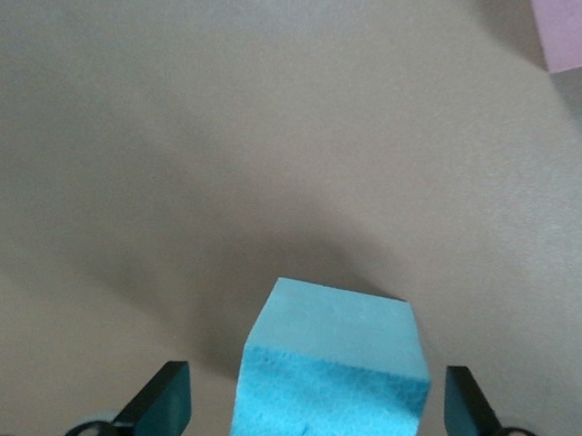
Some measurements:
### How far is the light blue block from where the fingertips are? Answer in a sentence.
The separation between the fingertips and the light blue block measures 35mm.

